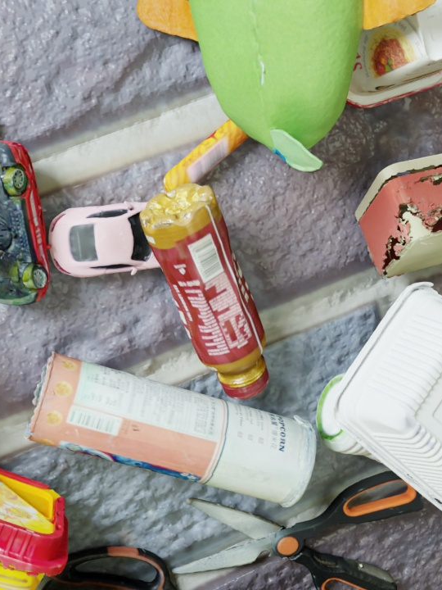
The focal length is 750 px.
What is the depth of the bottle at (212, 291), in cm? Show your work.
Edges: (171, 190), (249, 397)
Real span parallel to the image plane ~ 16.8 cm
Apparent span = sqrt((249 - 171)**2 + (397 - 190)**2) = 221 px
Distance = focal length * real span / apparent span = 750 * 16.8 / 221 = 57.0 cm
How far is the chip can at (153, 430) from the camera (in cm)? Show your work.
Edges: (35, 395), (313, 468)
Real span parallel to the image plane ~ 22.2 cm
Apparent span = sqrt((313 - 35)**2 + (468 - 395)**2) = 287 px
Distance = focal length * real span / apparent span = 750 * 22.2 / 287 = 58.0 cm
